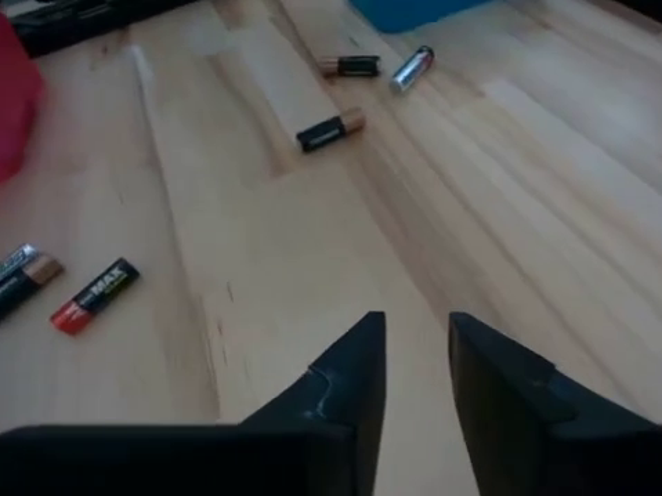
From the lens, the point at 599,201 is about 23.5 cm away.
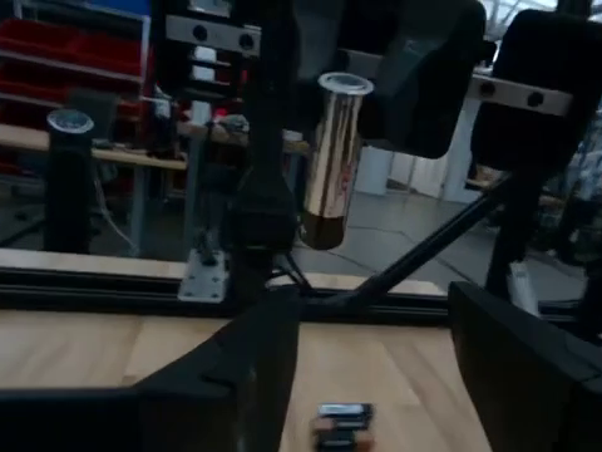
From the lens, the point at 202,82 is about 19.4 cm away.
